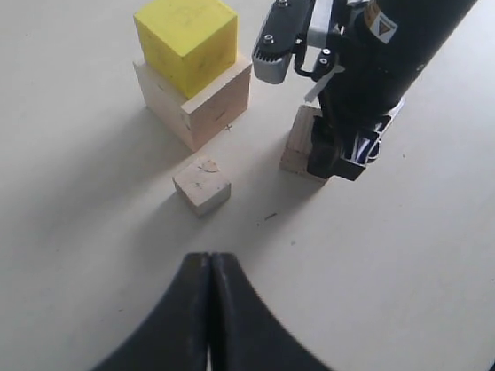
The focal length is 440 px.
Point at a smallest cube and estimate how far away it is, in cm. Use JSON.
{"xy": [202, 185], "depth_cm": 39.8}
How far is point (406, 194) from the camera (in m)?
0.43
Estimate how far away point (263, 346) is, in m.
0.07
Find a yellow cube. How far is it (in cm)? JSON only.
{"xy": [186, 28], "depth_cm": 34.1}
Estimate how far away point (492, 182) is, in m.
0.43
